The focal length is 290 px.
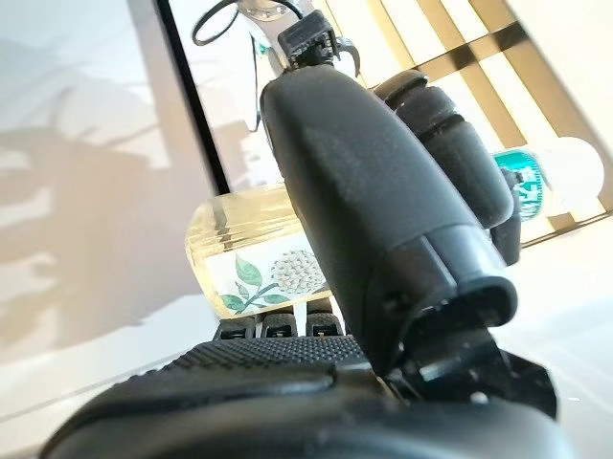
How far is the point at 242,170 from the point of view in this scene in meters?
0.317

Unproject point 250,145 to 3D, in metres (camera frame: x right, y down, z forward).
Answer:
(-0.056, -0.086, 0.320)

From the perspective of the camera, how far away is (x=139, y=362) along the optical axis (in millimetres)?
343

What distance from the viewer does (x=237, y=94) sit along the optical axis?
331 mm

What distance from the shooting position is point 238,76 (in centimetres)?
33.4

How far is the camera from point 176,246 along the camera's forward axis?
347 millimetres

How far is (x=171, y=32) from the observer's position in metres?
0.387

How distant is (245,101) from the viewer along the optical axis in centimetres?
32.8

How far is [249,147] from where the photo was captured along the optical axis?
1.050 feet

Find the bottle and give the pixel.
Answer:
[245, 253]
